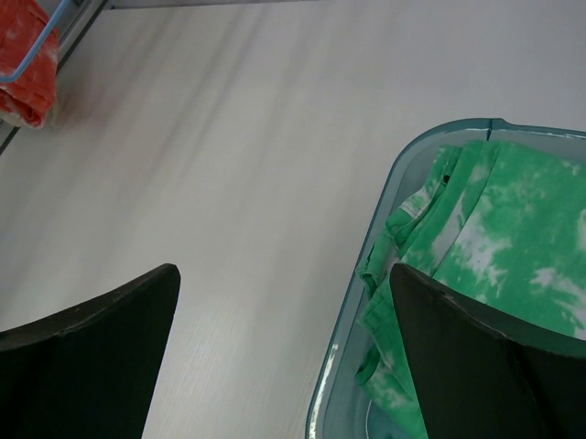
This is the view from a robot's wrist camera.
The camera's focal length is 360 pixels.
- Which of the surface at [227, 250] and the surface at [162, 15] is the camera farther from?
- My answer is the surface at [162, 15].
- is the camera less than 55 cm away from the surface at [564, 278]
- yes
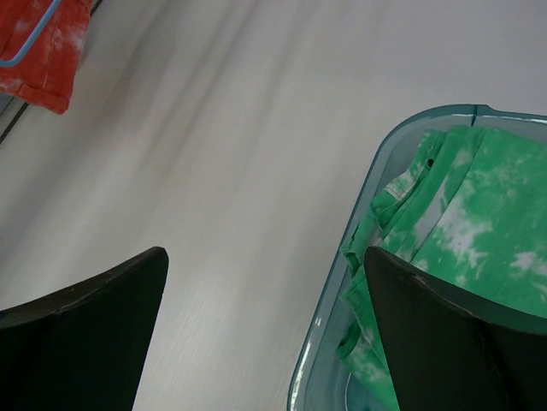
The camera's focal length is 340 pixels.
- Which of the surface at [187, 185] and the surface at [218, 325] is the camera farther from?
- My answer is the surface at [187, 185].
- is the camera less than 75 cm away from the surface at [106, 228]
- yes
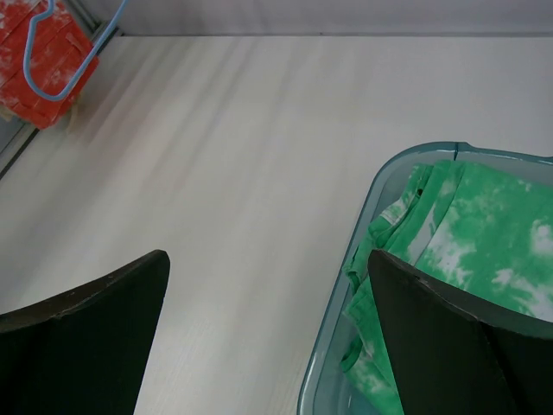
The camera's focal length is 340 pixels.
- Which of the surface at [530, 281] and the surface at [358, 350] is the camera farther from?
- My answer is the surface at [358, 350].
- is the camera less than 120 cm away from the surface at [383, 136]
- yes
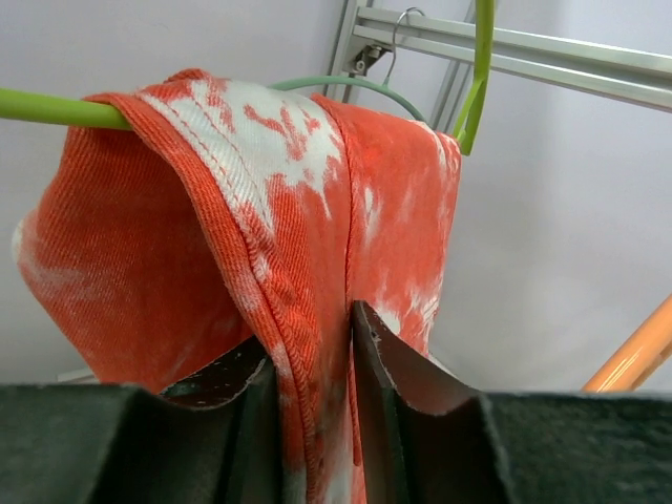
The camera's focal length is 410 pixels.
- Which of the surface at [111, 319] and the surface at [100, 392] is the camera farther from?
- My answer is the surface at [111, 319].
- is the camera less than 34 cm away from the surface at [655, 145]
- no
